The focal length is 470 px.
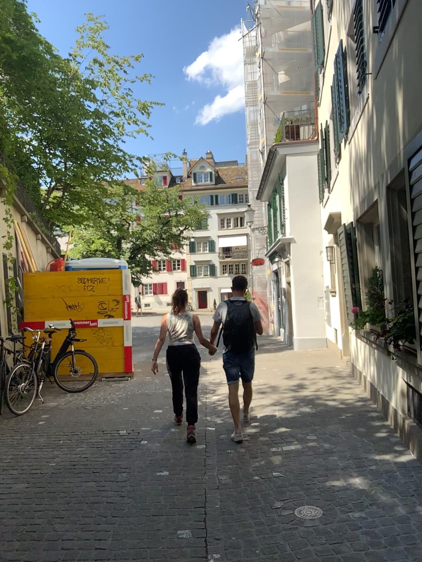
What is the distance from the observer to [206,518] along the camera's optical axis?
10.5 feet

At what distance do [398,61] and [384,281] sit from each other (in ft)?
6.75

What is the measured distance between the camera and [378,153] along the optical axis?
4559 mm

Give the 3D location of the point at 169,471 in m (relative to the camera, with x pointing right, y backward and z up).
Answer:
(-0.37, -4.04, -1.65)

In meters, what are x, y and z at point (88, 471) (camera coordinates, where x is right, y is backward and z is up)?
(-1.08, -4.09, -1.67)

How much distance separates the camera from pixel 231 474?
394 centimetres

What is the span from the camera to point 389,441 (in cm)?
434

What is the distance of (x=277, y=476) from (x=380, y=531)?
3.58 feet

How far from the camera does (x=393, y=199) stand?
4277 millimetres

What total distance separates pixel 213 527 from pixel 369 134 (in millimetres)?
3970

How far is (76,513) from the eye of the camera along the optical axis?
3301 millimetres

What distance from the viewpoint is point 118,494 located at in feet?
11.9

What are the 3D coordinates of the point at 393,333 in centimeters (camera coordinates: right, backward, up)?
(159, -412, -48)

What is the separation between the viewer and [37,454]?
4.59 metres

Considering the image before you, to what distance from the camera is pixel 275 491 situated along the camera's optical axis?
3521 millimetres
